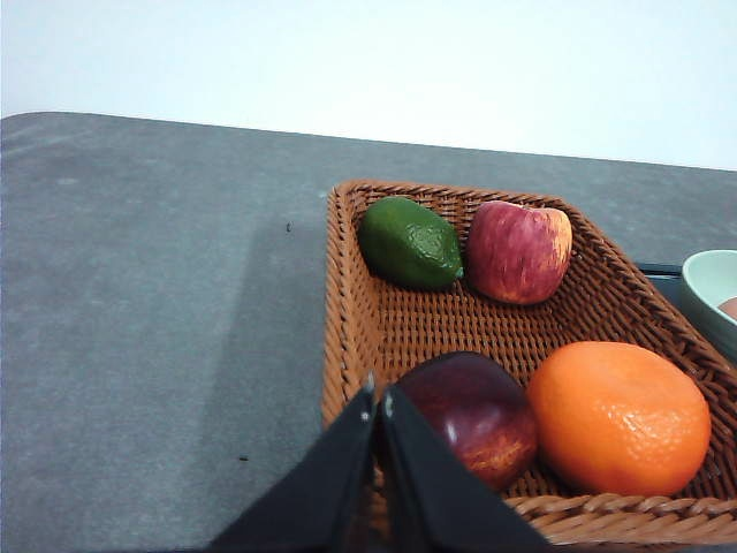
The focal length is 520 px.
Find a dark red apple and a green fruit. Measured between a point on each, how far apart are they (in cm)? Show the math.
Dark red apple: at (475, 414), depth ≈ 20.2 cm
Green fruit: at (409, 242), depth ≈ 35.2 cm
Offset in the image plane ≈ 7.8 cm
Depth offset = 35.2 − 20.2 = 15.0 cm
Straight-line distance = √(offset in the image plane² + depth offset²) = √(7.8² + 15.0²) = 16.9 cm
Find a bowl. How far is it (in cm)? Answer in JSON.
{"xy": [711, 283], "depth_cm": 37.8}
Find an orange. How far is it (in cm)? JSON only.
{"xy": [620, 416], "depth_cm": 21.3}
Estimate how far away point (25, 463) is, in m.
0.237
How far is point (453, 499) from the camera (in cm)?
7.9
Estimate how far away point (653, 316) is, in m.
0.299
